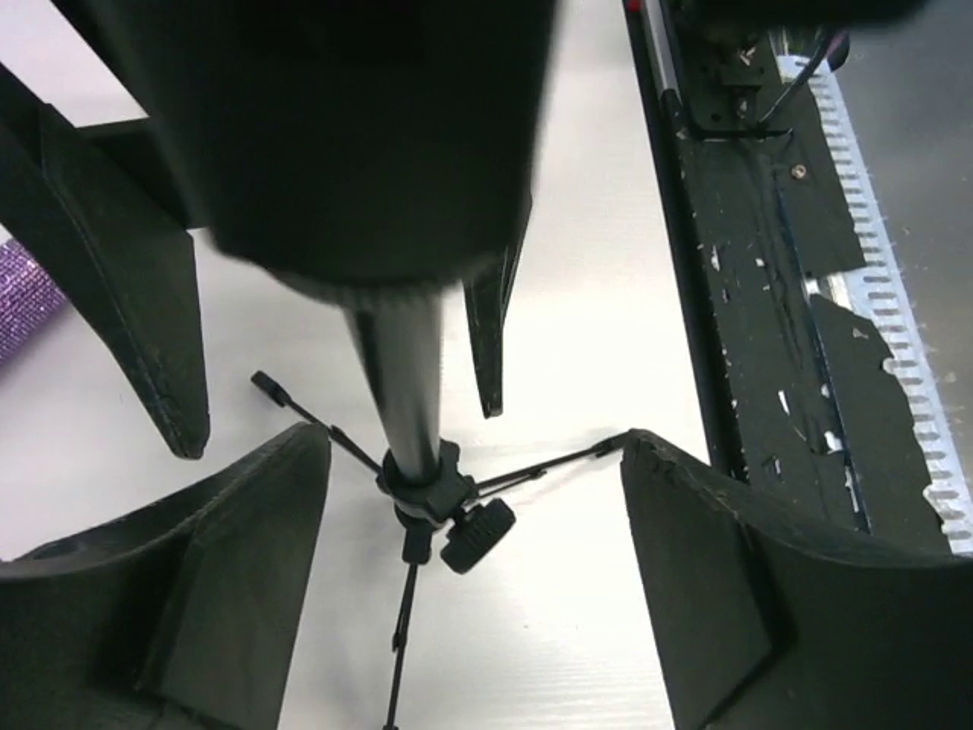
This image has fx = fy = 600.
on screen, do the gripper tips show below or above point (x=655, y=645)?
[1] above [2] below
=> 1
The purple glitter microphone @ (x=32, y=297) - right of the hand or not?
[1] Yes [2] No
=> 2
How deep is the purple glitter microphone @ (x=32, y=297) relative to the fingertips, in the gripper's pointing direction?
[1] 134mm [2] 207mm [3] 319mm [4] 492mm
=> 1
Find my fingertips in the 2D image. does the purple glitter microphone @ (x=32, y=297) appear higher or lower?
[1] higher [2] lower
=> 1
